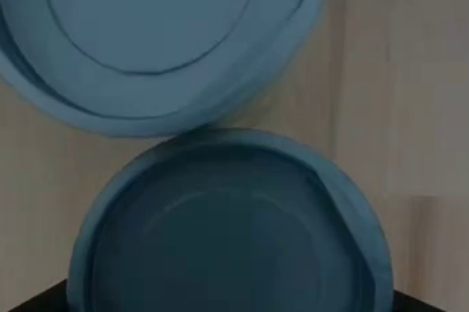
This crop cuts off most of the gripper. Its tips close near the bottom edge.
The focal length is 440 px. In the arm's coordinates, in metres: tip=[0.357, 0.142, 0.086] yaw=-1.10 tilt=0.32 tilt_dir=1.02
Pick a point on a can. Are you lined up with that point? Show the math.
Can: at (226, 287)
Spot straight below the gripper: (229, 298)
Gap right in the image ≈ 0.000 m
Gap up in the image ≈ 0.005 m
Image right, in the arm's axes = (cos(yaw), sin(yaw)) = (cos(-1.10), sin(-1.10)) = (0.454, -0.891)
Image up, in the arm's axes = (-sin(yaw), cos(yaw)) = (0.891, 0.454)
Move = gap right × image right + gap up × image up = 0.000 × (0.454, -0.891) + 0.005 × (0.891, 0.454) = (0.004, 0.002) m
New position = tip + move = (0.357, 0.142) + (0.004, 0.002) = (0.361, 0.144) m
Distance to move = √(0.004² + 0.002²) = 0.004 m
Lined up (within 0.02 m)? 0.004 < 0.02, so yes
